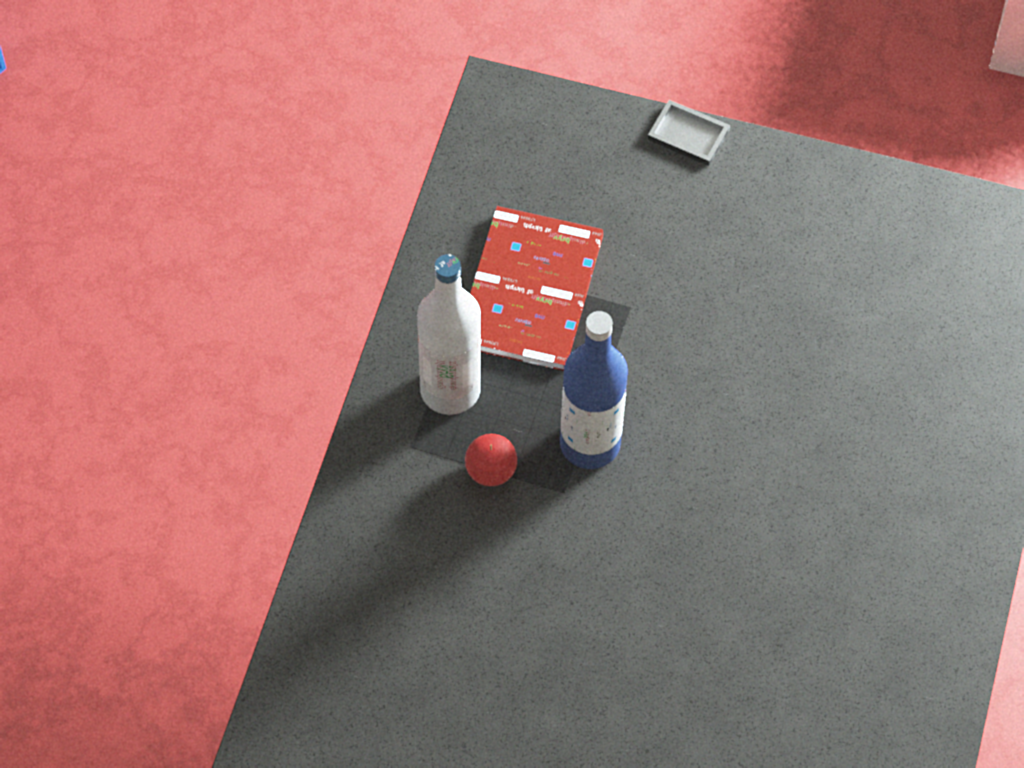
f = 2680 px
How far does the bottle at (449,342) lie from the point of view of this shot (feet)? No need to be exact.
11 feet.
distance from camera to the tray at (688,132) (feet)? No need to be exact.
12 feet.
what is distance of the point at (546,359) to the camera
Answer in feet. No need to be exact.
11 feet.
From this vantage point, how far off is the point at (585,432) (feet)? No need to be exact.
11 feet.
